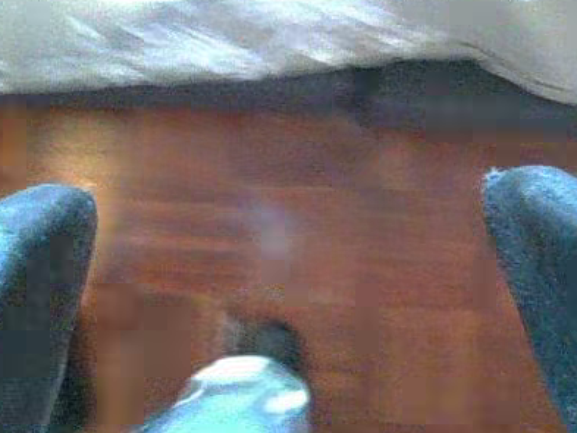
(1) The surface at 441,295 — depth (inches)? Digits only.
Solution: 26.4
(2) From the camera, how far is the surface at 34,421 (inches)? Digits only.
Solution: 3.2
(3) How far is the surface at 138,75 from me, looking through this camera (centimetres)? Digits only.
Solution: 36.8
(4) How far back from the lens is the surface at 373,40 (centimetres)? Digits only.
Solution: 32.4
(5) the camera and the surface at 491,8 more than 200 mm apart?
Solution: yep
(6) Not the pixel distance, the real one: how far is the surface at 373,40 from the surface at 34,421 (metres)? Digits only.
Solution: 0.286
